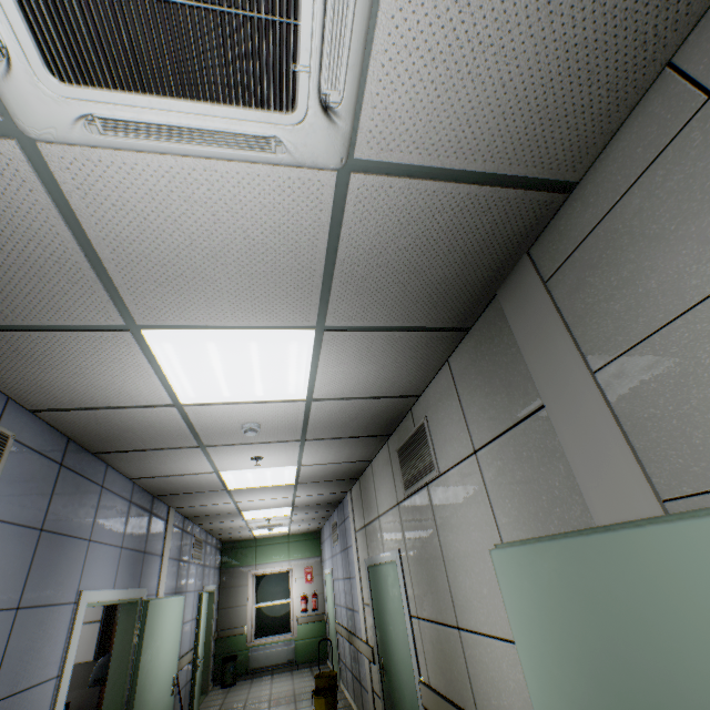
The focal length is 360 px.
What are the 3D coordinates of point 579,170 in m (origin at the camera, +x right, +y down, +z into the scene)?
(0.90, -0.74, 1.42)

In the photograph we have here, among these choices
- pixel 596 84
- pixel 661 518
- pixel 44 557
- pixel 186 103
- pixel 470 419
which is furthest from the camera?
pixel 44 557

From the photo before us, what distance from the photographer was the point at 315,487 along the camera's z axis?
5.84 meters

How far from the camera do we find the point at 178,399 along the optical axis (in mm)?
2688

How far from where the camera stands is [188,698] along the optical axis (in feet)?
22.2

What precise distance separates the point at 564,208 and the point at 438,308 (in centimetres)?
78

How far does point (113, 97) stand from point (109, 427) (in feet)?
8.88

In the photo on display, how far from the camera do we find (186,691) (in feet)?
21.9

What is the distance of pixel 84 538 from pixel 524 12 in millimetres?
4572

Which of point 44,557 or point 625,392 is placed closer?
point 625,392

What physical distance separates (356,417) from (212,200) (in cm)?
245

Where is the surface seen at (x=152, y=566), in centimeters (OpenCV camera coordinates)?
(-284, 296, 498)

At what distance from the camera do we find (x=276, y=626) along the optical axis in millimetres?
10078

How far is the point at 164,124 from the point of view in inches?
41.6

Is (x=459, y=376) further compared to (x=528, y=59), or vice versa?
(x=459, y=376)

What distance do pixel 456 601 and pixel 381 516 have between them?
197cm

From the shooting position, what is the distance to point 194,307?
183 centimetres

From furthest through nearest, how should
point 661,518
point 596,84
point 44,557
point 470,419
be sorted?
point 44,557
point 470,419
point 596,84
point 661,518

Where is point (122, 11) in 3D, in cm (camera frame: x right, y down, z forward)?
(-55, -82, 84)

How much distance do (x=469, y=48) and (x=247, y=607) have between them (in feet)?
41.3

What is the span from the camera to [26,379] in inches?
86.4

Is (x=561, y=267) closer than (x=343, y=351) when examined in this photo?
Yes

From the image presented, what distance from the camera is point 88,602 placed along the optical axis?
3295 millimetres
